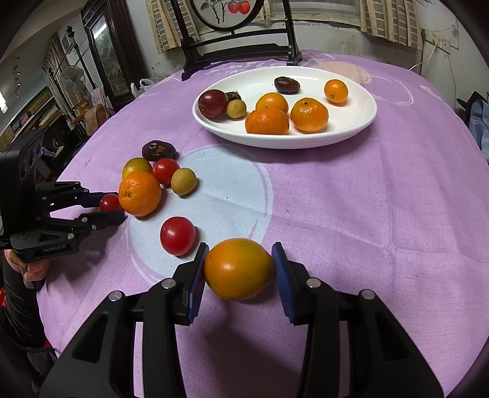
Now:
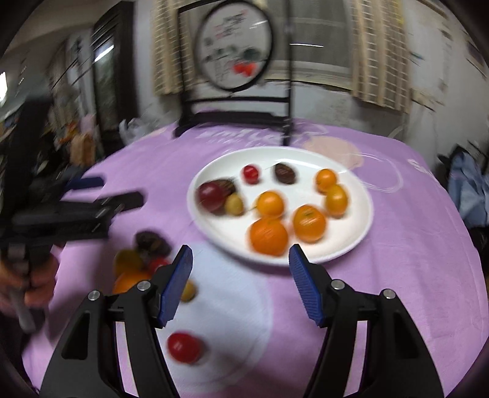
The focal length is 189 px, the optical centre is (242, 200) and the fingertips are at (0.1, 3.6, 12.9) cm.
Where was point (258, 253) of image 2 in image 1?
[256, 136]
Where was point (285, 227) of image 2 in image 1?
[284, 114]
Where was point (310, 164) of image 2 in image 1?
[314, 78]
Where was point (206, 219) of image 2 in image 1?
[209, 122]
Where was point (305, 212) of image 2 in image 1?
[304, 102]
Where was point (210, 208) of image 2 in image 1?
[213, 113]
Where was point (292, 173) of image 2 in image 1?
[295, 84]
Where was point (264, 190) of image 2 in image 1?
[265, 94]
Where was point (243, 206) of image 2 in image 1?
[246, 109]
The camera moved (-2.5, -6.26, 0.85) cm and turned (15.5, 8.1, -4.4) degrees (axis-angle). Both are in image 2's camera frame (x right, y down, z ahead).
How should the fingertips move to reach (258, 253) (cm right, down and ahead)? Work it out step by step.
In image 1: (256, 136)
Lens distortion: small
Corrected for the turn = (256, 136) rotated by (-15.5, -8.1, 4.4) degrees = (232, 190)
Parallax in y = 190 − 253 = -63 px
Pixels from centre = 190 − 200 = -10 px
Depth = (focal length × move down − pixels from centre × move ahead) / parallax = (189 × (-6.26) − (-10) × 0.85) / (-63) = (-1183.14 − (-8.5)) / (-63) = -1174.64 / (-63) = 18.6 cm
Right of the camera ≈ 1.6 cm
Down from the camera ≈ 5.4 cm
From the fingertips = (right, down, depth) − fingertips = (1.6, 5.4, 18.6) − (0.1, 3.6, 12.9) = (1.5, 1.8, 5.7) cm
Would closing now pinch that exact spot? no
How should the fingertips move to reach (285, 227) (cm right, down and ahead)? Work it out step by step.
In image 1: (284, 114)
Lens distortion: too large to triangulate
Depth ≈ 18.2 cm
Right of the camera ≈ 4.3 cm
Down from the camera ≈ 2.7 cm
From the fingertips = (right, down, depth) − fingertips = (4.3, 2.7, 18.2) − (0.1, 3.6, 12.9) = (4.2, -0.9, 5.3) cm
Would closing now pinch that exact spot? no
